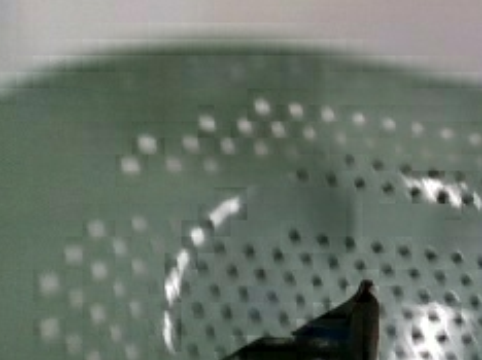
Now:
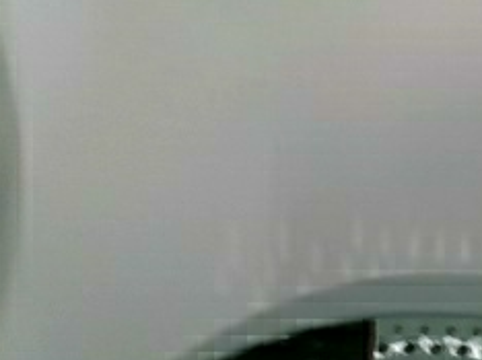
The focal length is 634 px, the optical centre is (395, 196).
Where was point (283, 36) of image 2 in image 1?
out of view
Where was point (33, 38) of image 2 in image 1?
out of view
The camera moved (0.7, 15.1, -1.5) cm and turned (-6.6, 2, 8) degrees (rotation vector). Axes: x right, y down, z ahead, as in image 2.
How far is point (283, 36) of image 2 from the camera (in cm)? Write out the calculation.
Same point in image 1: out of view, so can't triangulate
Depth by eye ~ 19.1 cm
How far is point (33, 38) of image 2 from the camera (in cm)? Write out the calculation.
Same point in image 1: out of view, so can't triangulate
Depth by eye ~ 19.8 cm
